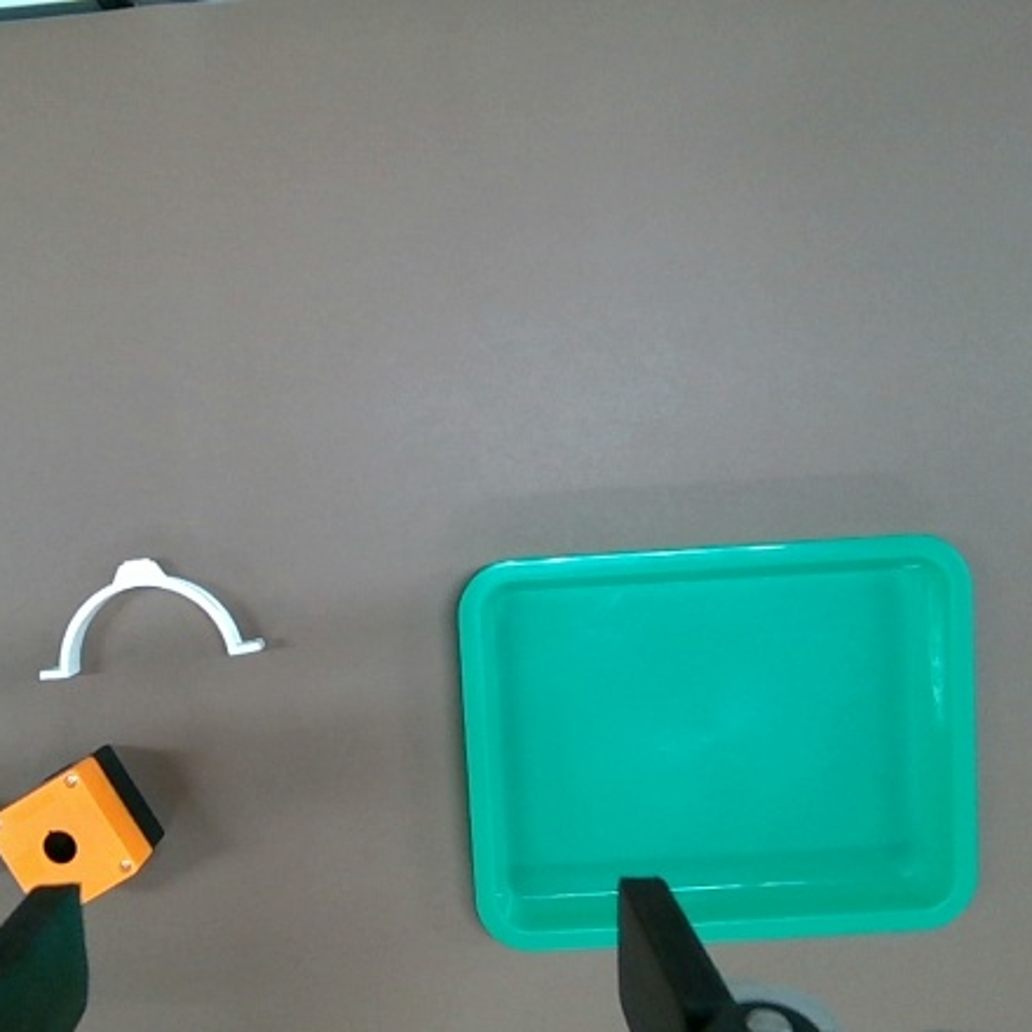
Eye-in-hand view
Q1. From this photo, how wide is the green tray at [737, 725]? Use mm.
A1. 329 millimetres

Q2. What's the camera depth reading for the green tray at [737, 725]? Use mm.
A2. 618 millimetres

